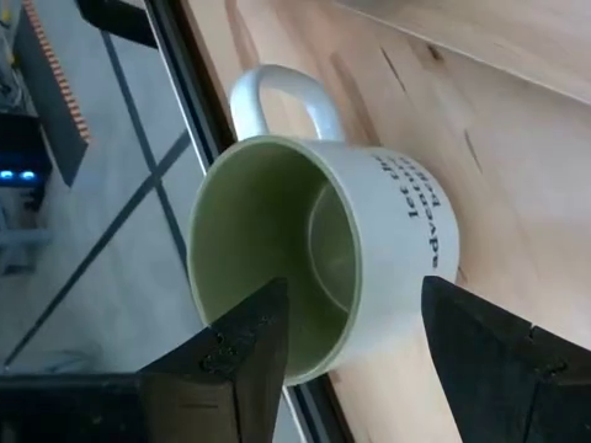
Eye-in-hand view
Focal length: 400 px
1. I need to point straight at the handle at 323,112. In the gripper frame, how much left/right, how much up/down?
0.4 inches to the left / 1.7 inches up
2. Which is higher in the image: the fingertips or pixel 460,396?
The fingertips
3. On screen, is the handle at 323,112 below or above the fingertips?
Above
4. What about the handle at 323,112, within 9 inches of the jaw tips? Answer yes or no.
Yes
